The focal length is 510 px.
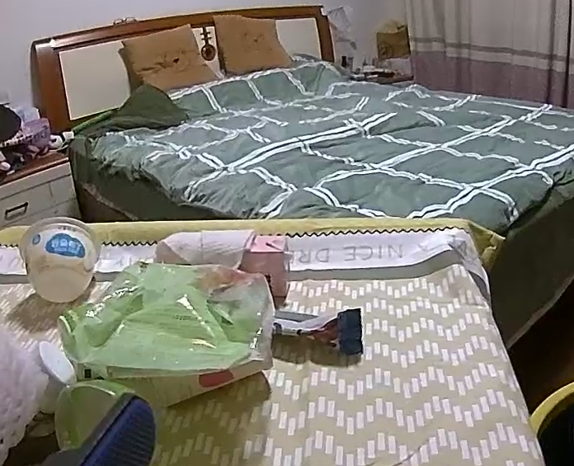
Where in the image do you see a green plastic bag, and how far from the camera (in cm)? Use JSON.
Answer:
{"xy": [168, 332], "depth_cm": 34.0}

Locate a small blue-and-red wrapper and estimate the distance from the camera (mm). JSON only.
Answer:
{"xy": [329, 330], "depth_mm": 399}

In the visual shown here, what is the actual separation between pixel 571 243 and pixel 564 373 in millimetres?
414

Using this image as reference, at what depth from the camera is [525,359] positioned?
1451 millimetres

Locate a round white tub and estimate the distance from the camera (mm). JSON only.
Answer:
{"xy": [61, 258], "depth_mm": 477}

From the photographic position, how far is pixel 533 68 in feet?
9.216

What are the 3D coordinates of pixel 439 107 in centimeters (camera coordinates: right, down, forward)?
(65.8, -56.1, 211.7)

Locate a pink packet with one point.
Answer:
(265, 262)

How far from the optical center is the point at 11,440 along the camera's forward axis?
10.50 inches

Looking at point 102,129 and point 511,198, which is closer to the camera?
point 511,198

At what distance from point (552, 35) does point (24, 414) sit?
3.253 metres

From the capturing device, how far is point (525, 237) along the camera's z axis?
1111mm

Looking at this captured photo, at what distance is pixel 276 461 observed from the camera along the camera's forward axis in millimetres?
310

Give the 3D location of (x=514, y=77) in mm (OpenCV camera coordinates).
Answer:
(1433, -1026, 2928)

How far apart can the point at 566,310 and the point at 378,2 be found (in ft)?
9.077

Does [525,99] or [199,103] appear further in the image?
[525,99]

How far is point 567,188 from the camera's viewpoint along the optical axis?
1.305 metres

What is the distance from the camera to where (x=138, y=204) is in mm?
1661

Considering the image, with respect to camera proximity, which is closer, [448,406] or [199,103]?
[448,406]

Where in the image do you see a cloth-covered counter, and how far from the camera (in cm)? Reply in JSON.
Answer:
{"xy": [370, 460], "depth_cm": 30.2}

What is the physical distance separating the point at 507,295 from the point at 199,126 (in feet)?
4.546

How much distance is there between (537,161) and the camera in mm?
1339

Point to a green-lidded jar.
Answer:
(90, 411)
